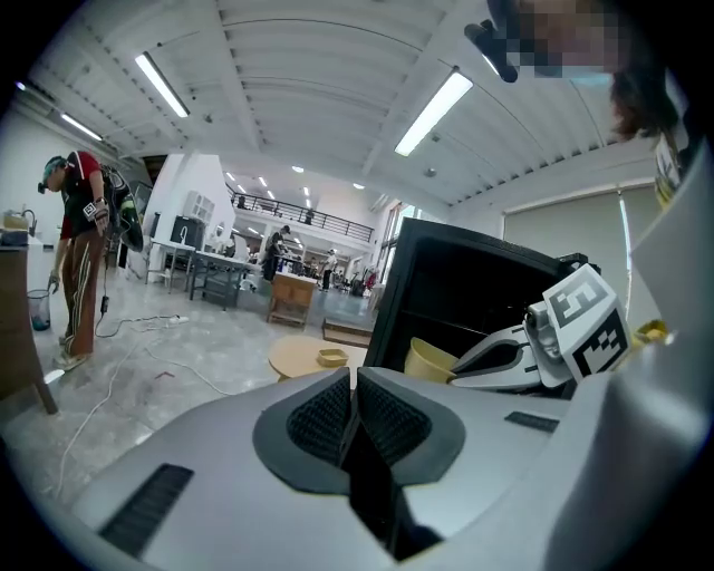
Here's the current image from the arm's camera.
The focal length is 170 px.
The direct distance between pixel 288,330 and the fridge at 470,301 works out to 2.3 m.
Between pixel 325,156 and pixel 391,290, the distance is 3.2 m.
Along the camera's viewing axis, the fridge at 470,301 is 0.4 m out.
From the look of it, pixel 256,311 is 2.6 m from the camera.
From the lens, pixel 293,288 is about 2.4 m away.
